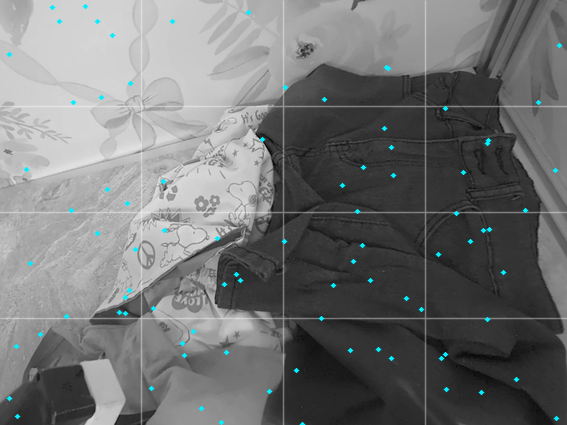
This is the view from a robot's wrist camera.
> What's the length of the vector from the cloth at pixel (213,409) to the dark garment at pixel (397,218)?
25.0 centimetres
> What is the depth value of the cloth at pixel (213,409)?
27.3 centimetres
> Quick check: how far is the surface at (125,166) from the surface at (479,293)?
48.7 centimetres
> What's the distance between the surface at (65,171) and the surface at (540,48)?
70.5 centimetres
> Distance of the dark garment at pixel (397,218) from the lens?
40.2 centimetres
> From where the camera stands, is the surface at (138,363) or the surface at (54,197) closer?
the surface at (138,363)
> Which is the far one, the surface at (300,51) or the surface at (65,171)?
the surface at (65,171)
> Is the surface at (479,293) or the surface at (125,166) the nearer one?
the surface at (479,293)
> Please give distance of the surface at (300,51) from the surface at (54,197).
44.2 centimetres
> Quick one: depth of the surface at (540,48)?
50.4 centimetres
